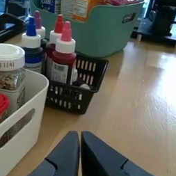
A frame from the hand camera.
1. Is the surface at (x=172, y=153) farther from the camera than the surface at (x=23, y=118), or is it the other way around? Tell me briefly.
The surface at (x=172, y=153) is further away.
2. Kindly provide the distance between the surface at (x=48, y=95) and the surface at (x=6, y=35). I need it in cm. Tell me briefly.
I'd say 30.8 centimeters.
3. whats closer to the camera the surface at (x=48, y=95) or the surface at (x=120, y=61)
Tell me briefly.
The surface at (x=48, y=95), I think.
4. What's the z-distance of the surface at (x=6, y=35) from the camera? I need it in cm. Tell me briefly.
The camera is 55.6 centimeters from the surface at (x=6, y=35).
